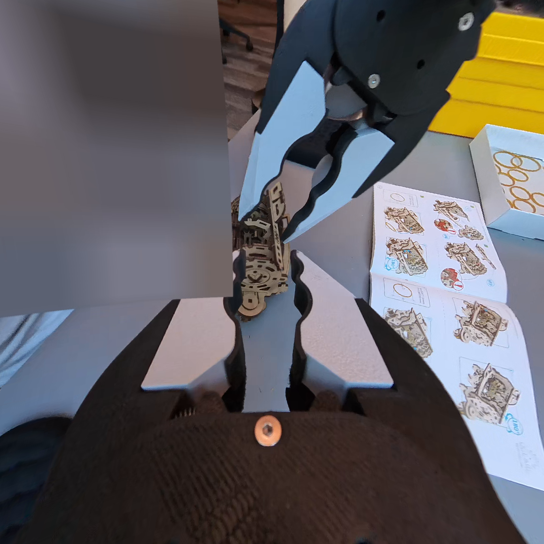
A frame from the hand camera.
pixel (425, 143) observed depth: 15 inches.
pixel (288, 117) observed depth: 5 inches.
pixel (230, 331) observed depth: 3 inches.
